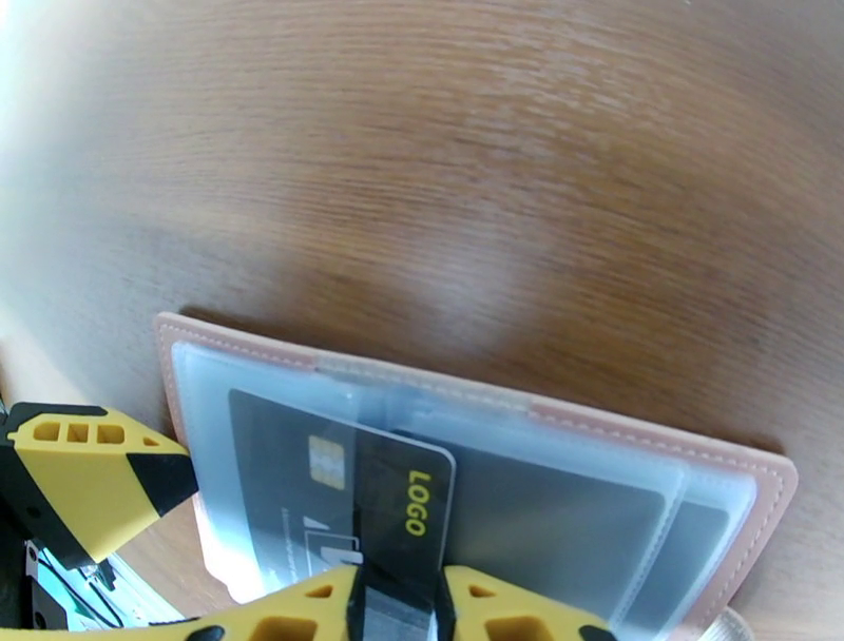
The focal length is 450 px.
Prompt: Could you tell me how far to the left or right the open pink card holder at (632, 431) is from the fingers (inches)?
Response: right 1.4 inches

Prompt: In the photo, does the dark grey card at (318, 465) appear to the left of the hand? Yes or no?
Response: yes

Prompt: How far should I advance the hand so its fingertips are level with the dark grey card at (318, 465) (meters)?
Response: 0.016 meters

